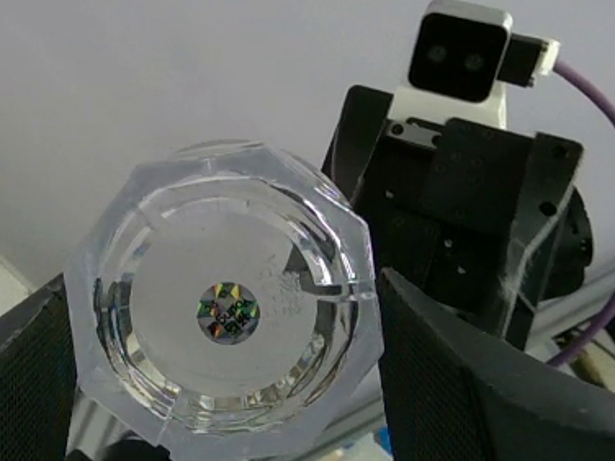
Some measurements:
The range from the camera to the spot at 556,174 is 280 mm.
Seen from the camera, the spot at 386,161 lies at a depth of 309 mm.
The vector from the spot at 386,161 to the spot at 475,193 has a length of 43 mm.
In camera coordinates, the spot at 166,138 has a depth of 705 mm.
Between the spot at 166,138 and the spot at 128,285, the distance is 600 mm.
The distance between the lens and the spot at 208,280 is 131 mm.
